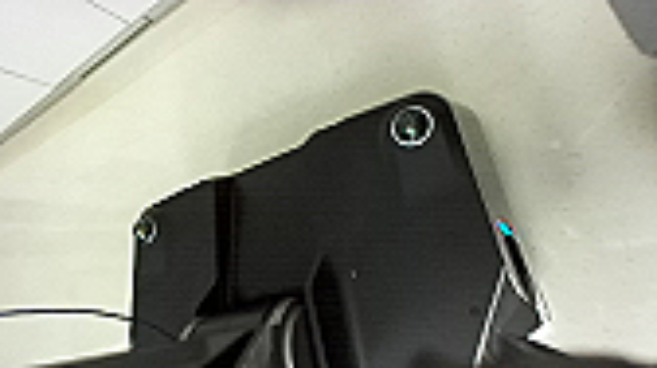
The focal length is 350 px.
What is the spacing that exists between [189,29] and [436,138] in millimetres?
1008

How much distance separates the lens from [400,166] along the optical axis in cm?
45.8

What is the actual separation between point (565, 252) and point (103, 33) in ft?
4.729

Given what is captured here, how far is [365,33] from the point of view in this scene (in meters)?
0.830

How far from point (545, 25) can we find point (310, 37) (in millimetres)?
518

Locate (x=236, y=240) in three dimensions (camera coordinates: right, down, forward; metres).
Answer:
(-0.163, 0.100, 0.618)

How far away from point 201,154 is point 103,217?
1.623 feet

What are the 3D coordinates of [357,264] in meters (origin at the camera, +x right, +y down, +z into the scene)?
(0.036, 0.103, 0.451)

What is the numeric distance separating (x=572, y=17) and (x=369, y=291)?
0.618 metres

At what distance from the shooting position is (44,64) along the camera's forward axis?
121.1 cm

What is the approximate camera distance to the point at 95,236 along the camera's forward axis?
1.225 metres

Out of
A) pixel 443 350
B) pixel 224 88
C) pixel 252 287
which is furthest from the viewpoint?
pixel 224 88

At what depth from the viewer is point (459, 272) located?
398mm

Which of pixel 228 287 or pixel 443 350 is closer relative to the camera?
pixel 443 350

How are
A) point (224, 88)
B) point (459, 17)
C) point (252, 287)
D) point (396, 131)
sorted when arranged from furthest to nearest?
1. point (224, 88)
2. point (459, 17)
3. point (252, 287)
4. point (396, 131)

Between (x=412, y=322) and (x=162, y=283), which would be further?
(x=162, y=283)

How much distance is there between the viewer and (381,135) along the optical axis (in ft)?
1.572

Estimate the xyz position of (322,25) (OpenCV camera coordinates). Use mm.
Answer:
(-18, -400, 887)

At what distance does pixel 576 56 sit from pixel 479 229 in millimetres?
447

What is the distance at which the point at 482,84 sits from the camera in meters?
0.695

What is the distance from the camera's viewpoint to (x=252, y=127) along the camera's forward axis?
95.4 centimetres

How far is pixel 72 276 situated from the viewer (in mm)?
1258

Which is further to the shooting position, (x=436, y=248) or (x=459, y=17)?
(x=459, y=17)
